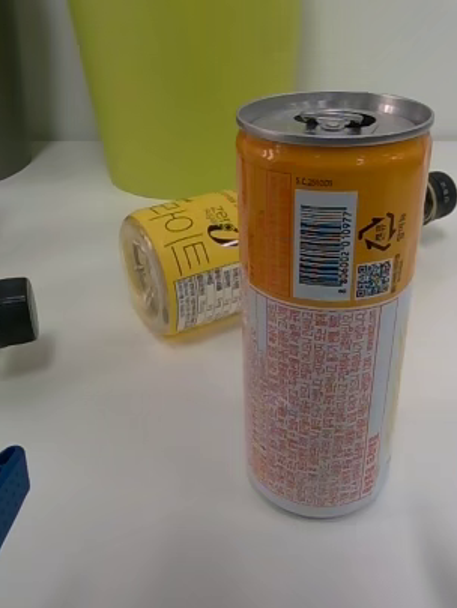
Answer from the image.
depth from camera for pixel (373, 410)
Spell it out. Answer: One hundred eighty millimetres.
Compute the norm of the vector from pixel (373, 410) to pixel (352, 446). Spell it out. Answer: Fourteen millimetres.
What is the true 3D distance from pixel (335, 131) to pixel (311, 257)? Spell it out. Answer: Thirty-two millimetres.
